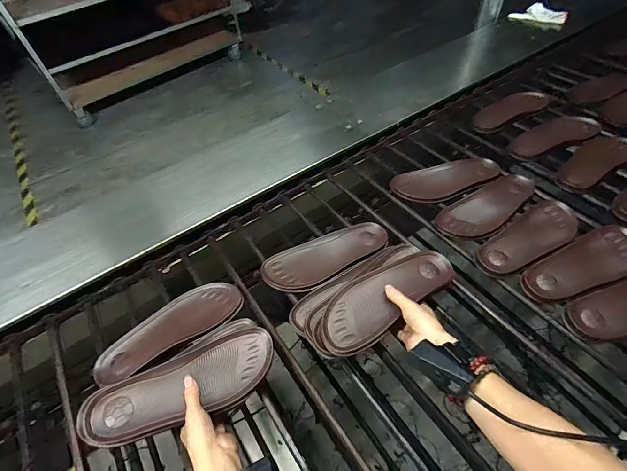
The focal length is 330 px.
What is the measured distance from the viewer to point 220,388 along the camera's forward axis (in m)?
0.478

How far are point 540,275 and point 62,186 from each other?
8.942ft

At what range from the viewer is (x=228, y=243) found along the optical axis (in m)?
0.725

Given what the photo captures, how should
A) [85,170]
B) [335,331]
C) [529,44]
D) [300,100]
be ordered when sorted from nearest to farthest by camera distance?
[335,331], [529,44], [85,170], [300,100]

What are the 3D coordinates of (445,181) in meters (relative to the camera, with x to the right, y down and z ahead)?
(0.317, -0.130, 0.797)

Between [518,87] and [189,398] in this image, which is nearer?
[189,398]

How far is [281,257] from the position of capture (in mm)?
669

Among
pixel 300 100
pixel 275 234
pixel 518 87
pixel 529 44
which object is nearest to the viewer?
pixel 275 234

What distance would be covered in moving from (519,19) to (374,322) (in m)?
1.466

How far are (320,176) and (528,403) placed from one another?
24.46 inches

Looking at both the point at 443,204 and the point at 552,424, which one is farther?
the point at 443,204

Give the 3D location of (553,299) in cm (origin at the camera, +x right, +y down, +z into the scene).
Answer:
(41.8, 11.2, 57.8)

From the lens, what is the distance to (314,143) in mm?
987

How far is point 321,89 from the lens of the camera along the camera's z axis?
2536 millimetres

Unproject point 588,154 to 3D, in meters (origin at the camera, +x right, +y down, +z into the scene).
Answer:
(0.668, -0.196, 0.805)

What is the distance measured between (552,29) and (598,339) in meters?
1.295

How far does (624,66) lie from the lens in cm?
107.0

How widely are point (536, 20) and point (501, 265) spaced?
48.19 inches

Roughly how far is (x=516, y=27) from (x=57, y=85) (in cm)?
270.0

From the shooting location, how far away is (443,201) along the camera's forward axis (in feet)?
2.524

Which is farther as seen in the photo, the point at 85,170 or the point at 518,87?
the point at 85,170

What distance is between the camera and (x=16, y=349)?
0.604 meters

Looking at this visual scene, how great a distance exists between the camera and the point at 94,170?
2.419 m
